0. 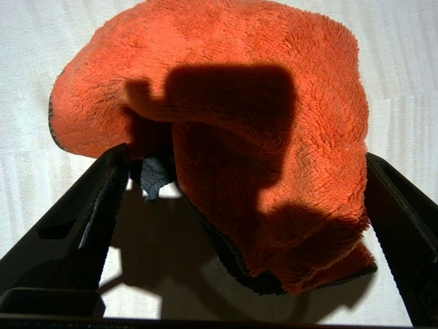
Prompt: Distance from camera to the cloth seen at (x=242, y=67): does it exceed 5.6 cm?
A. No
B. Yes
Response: B

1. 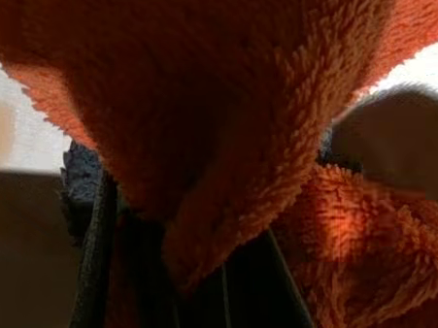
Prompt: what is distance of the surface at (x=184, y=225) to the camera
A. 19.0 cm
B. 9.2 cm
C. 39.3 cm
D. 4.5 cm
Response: B

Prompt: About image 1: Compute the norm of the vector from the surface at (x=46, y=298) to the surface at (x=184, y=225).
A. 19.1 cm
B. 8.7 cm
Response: B

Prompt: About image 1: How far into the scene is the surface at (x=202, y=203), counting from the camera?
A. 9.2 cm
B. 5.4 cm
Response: A

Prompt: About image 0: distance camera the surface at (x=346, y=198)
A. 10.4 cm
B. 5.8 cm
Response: A

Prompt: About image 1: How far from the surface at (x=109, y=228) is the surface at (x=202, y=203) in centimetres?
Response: 1.6 cm

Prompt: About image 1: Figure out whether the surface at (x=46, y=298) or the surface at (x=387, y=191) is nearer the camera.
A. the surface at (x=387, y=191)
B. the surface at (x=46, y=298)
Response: A

